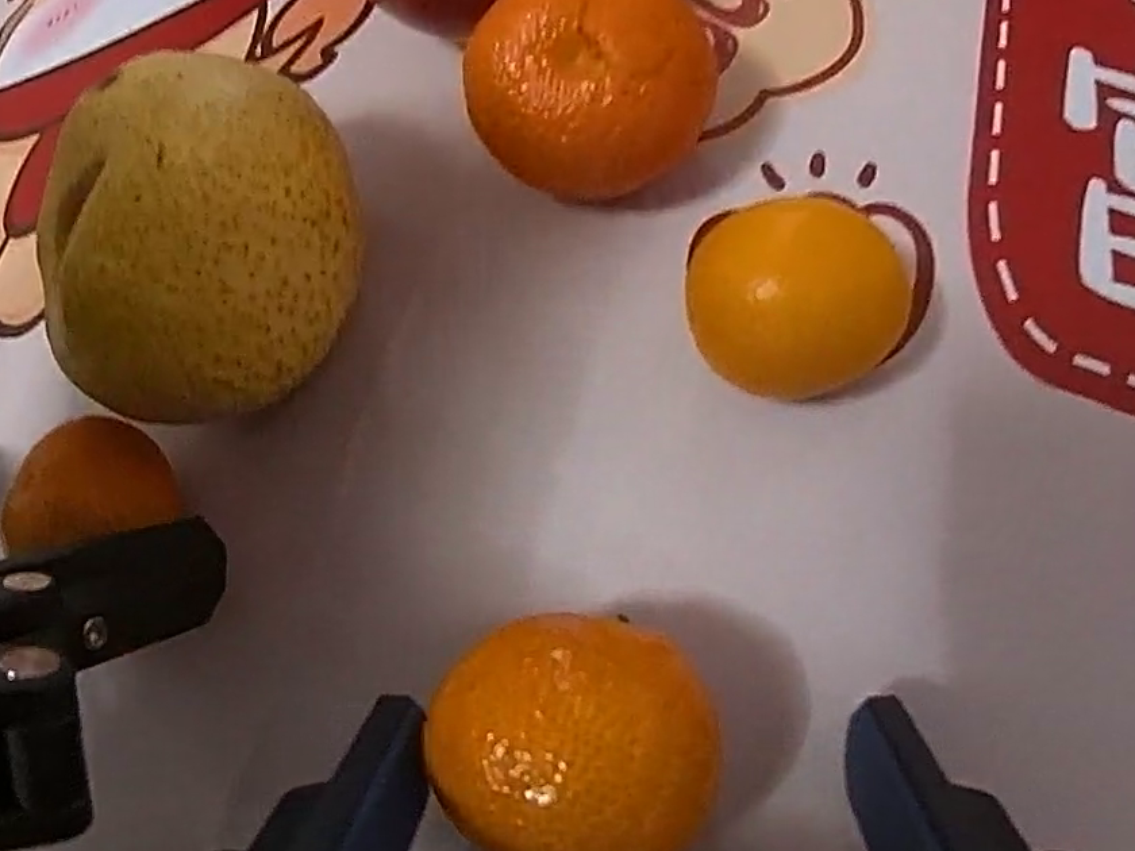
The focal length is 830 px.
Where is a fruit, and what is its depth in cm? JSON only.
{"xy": [570, 738], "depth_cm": 9.6}
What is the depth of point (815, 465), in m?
0.14
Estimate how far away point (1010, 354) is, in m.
0.14
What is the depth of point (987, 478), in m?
0.13
